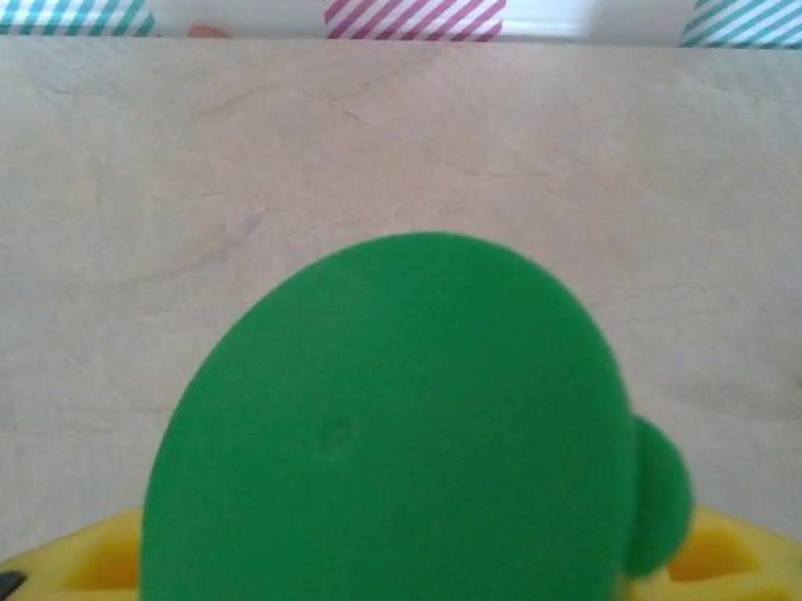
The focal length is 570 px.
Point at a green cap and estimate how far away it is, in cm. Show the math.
Pixel: (407, 454)
Edges: (165, 437), (662, 437)
Span in pixels = 662 - 165 = 497 px
True span ≈ 4.9 cm
Distance = focal length × true span / span in pixels = 570 × 4.9 / 497 = 5.6 cm
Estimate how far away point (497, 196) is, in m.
0.223
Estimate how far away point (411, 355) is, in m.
0.057
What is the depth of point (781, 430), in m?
0.171
